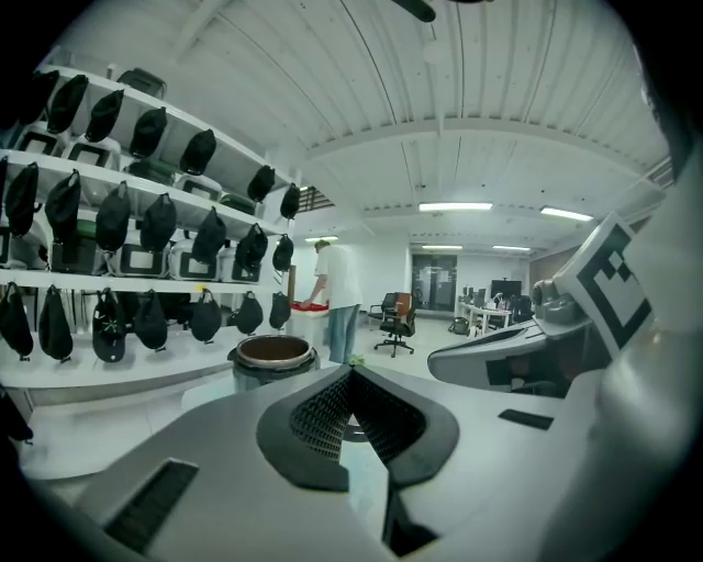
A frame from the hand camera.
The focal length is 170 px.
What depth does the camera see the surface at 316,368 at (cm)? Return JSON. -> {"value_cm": 45.0}
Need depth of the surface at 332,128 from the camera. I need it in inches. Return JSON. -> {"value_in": 61.0}
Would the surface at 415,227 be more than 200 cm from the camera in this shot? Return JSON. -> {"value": true}
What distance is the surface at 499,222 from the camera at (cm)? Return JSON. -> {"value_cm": 295.4}
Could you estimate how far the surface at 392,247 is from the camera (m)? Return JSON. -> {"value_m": 4.470}
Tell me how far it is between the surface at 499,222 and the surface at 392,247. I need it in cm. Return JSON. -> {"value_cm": 276.5}
